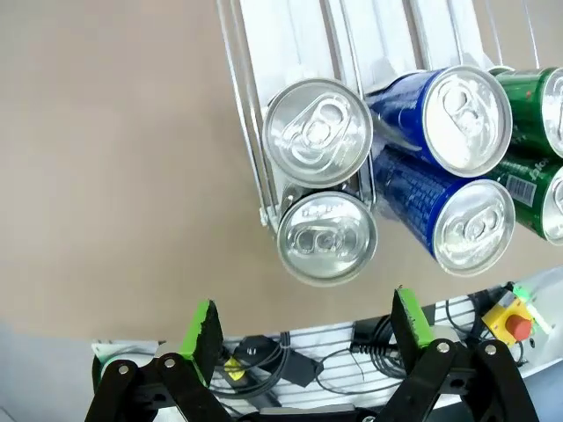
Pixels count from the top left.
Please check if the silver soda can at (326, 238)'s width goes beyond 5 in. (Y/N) N.
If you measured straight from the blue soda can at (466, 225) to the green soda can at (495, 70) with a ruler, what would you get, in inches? Straight line: 5.1 in.
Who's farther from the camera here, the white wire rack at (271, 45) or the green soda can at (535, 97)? It would be the white wire rack.
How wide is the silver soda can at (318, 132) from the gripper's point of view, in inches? The silver soda can at (318, 132): about 2.0 in.
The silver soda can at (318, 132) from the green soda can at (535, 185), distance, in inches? I get 5.1 in.
